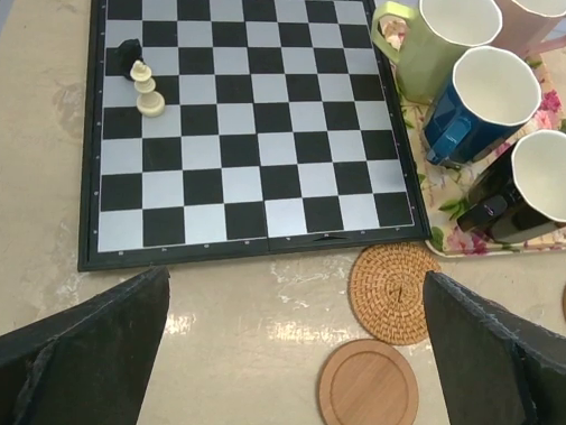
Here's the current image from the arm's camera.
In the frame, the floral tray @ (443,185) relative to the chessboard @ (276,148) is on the right.
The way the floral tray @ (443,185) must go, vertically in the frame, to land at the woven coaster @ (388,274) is down.
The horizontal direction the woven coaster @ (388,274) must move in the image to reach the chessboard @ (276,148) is left.
